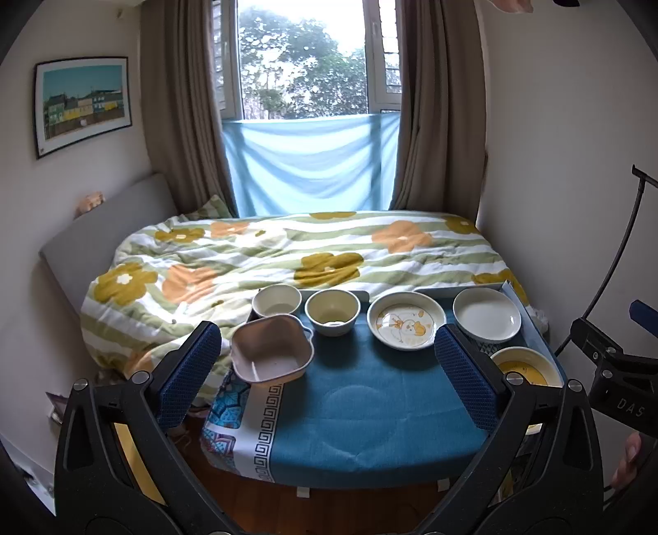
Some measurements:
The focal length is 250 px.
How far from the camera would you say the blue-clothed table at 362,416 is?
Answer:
Its depth is about 34.7cm.
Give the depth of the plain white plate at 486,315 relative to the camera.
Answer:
It's roughly 49.8cm from the lens.
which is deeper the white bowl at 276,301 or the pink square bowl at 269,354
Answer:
I think the white bowl.
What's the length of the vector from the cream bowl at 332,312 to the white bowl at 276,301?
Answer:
Best guess: 13.3cm.
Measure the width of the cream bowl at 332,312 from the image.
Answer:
Around 10.9cm across.
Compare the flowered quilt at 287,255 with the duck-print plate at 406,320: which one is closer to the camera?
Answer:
I'd say the duck-print plate.
